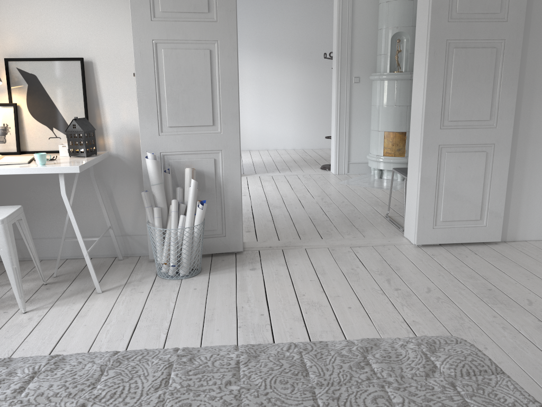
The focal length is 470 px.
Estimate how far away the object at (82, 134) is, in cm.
296.3
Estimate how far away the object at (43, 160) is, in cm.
265.4
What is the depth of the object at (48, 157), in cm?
280.3
